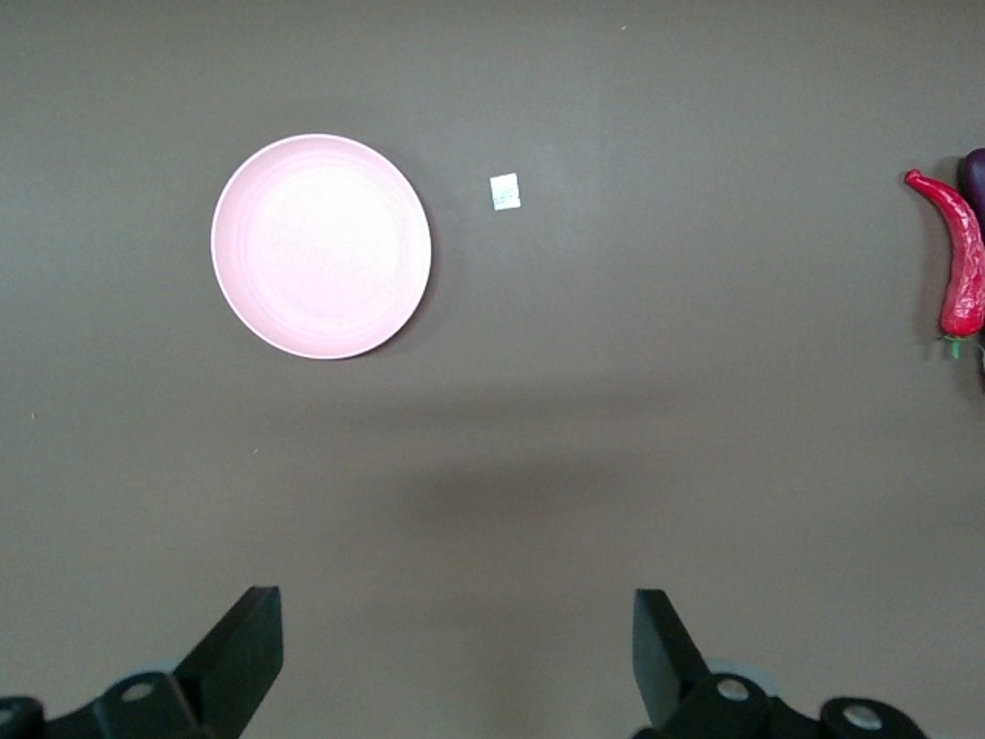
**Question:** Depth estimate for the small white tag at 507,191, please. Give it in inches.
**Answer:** ~21.5 in

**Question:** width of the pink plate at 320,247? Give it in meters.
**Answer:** ~0.197 m

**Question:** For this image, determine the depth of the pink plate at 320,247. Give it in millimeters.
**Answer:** ~552 mm

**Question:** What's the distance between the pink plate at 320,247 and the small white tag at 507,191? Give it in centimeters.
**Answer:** ~18.0 cm

